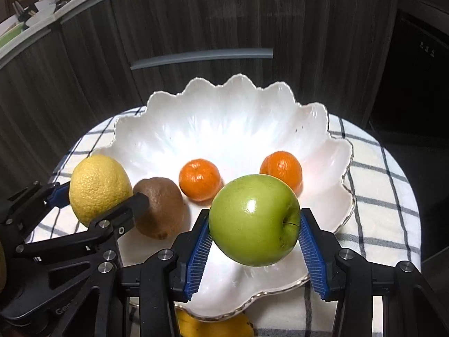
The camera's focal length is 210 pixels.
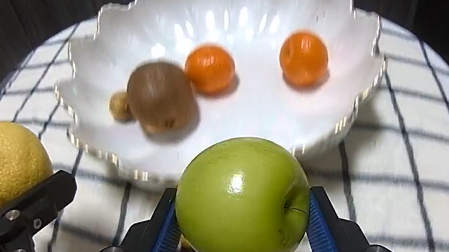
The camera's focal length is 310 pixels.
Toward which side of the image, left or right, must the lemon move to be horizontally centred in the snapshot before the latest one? Right.
